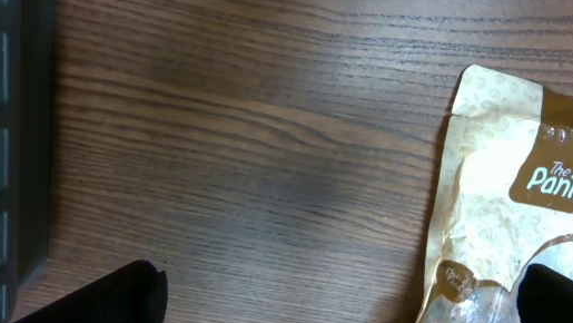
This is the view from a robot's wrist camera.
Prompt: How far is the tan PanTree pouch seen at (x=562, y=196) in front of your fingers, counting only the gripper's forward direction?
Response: around 96 millimetres

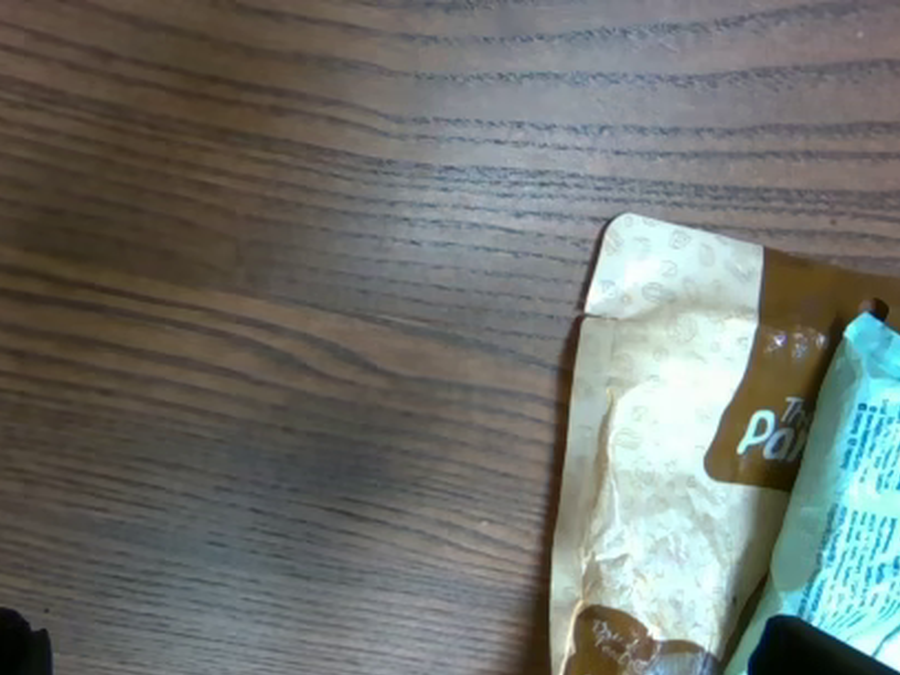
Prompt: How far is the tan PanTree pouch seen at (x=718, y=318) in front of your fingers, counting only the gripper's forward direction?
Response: around 107 millimetres

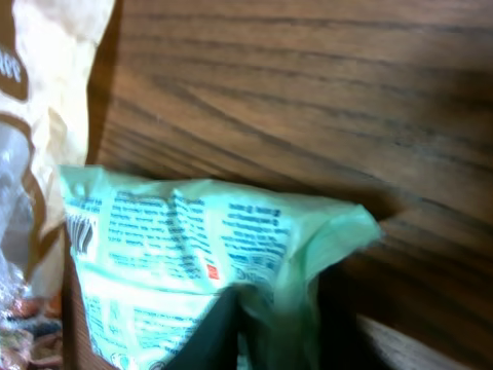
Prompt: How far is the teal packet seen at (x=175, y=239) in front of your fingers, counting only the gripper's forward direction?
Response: around 15 millimetres

